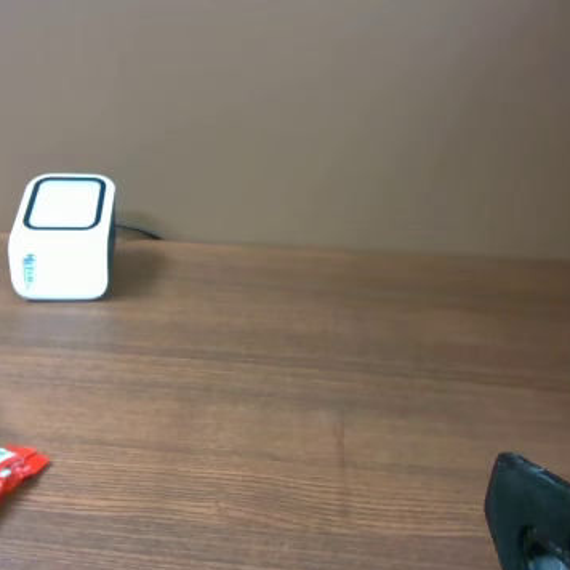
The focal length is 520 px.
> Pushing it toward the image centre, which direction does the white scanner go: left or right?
right
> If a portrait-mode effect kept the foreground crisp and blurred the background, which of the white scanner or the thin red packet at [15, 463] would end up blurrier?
the white scanner
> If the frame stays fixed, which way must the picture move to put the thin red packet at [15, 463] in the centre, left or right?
right
